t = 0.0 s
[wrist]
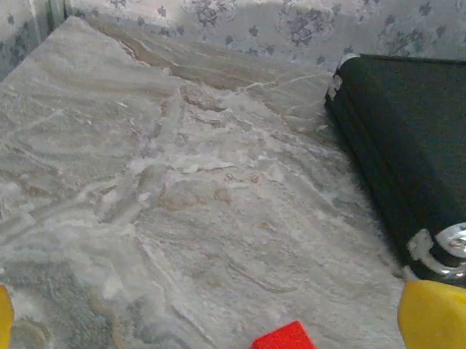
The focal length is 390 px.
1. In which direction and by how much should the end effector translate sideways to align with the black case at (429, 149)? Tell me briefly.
My estimate is 16.0 centimetres to the right.
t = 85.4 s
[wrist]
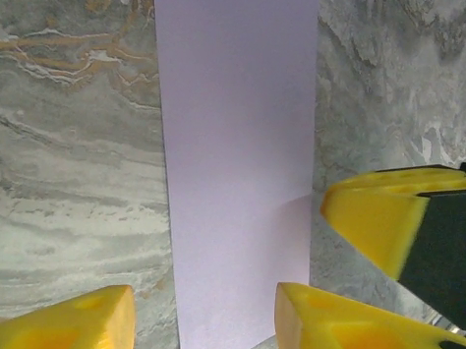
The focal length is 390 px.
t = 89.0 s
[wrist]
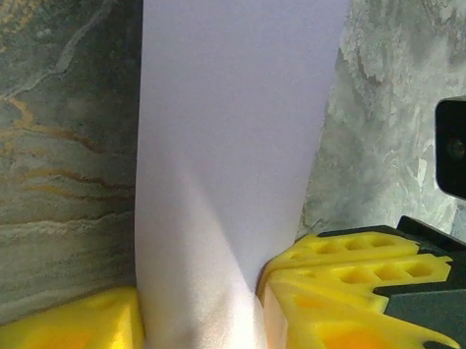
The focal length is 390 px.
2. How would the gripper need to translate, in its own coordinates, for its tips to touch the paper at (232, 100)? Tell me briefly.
Looks like 0.6 centimetres to the right, 4.8 centimetres up and 0.9 centimetres forward.
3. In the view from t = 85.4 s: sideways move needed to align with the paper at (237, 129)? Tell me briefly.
1.6 centimetres to the right, roughly.
